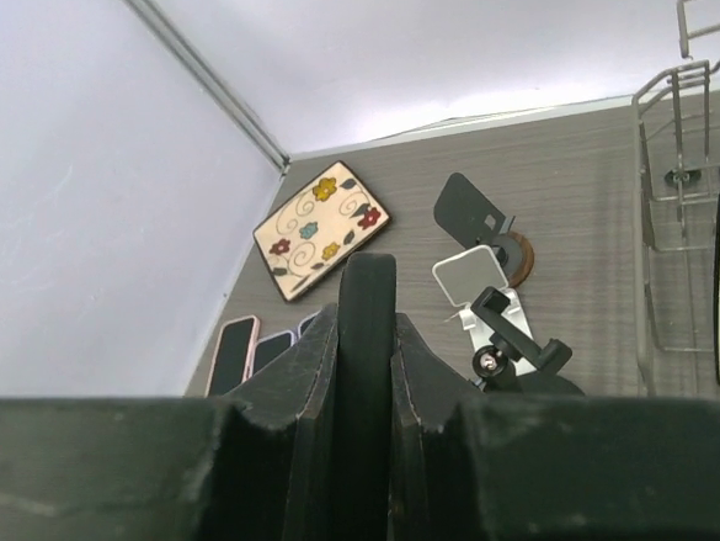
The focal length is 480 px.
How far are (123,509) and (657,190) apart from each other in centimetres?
64.2

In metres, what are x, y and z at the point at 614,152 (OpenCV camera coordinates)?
(0.327, -0.152, 0.605)

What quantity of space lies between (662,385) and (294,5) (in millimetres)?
684

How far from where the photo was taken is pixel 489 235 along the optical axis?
21.49 inches

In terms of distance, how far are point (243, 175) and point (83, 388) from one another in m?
0.474

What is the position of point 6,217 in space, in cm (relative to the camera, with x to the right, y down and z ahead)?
(-46.0, -6.9, 63.4)

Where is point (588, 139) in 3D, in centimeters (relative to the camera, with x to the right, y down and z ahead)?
(30.9, -17.6, 63.7)

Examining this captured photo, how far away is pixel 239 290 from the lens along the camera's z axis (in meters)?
0.837

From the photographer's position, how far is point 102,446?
0.106 feet

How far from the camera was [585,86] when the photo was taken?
0.684 m

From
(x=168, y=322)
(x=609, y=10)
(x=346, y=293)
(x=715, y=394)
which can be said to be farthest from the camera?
(x=168, y=322)

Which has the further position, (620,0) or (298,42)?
(298,42)

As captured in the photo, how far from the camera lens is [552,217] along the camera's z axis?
601 mm

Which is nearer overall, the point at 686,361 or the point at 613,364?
the point at 686,361

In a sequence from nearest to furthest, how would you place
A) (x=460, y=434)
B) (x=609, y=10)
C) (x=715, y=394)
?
(x=460, y=434)
(x=715, y=394)
(x=609, y=10)

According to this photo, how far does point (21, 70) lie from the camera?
64.4cm

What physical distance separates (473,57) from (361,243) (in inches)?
12.57

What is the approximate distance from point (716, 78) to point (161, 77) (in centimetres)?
81.9

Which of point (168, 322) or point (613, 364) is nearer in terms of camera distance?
point (613, 364)

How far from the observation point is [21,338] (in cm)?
64.9

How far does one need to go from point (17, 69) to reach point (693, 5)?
0.852m

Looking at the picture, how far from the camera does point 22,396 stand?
2.136ft

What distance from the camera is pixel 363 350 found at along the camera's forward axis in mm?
107
